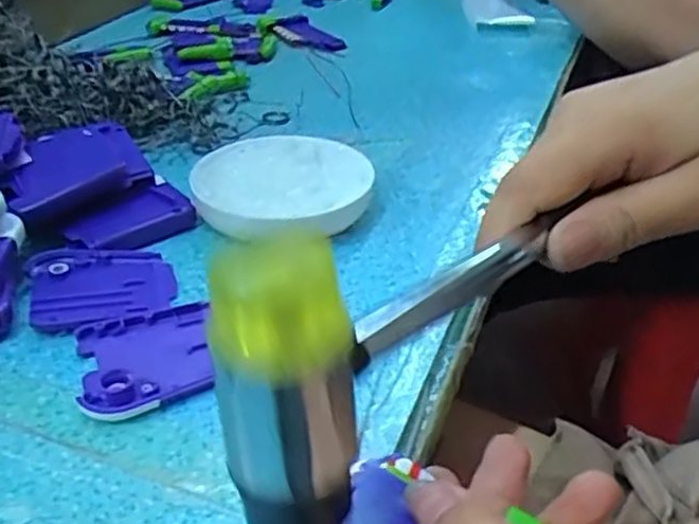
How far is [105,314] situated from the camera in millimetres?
301

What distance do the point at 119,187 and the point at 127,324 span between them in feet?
0.301

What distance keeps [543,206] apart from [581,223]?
0.014 meters

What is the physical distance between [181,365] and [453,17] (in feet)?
1.740

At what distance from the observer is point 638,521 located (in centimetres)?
34.0

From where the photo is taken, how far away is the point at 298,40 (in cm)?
62.7

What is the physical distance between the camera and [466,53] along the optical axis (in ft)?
1.976

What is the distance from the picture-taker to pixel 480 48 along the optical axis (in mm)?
624

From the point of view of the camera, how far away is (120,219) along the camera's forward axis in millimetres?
349

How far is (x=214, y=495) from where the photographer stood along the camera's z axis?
9.08 inches

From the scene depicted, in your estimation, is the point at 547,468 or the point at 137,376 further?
the point at 547,468

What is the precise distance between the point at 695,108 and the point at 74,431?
23.9 cm

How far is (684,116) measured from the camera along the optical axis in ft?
0.836

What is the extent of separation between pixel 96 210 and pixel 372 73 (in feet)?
0.905

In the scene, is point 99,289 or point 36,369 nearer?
point 36,369

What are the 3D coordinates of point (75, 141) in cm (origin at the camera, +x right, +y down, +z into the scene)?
(-14.2, -6.3, 37.8)

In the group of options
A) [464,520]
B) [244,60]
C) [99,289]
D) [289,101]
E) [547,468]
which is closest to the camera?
[464,520]

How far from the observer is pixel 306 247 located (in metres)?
0.175

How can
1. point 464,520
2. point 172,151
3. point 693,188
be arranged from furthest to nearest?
point 172,151 > point 693,188 > point 464,520

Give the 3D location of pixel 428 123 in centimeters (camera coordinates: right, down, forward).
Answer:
(5.1, -9.0, 48.2)

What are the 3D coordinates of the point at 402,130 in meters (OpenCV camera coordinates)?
(0.033, -0.083, 0.469)

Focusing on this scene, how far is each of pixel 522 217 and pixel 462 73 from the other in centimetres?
32.8

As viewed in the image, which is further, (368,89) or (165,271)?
(368,89)
